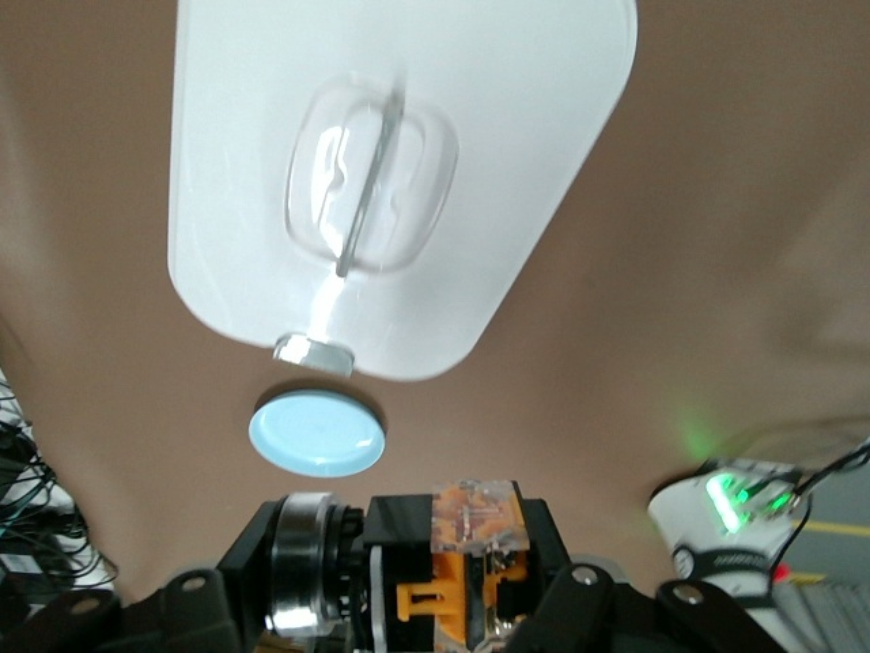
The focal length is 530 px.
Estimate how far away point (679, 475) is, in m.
0.835
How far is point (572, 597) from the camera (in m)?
0.103
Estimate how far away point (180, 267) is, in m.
0.382
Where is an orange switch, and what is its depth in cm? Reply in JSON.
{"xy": [451, 596], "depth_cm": 11.9}
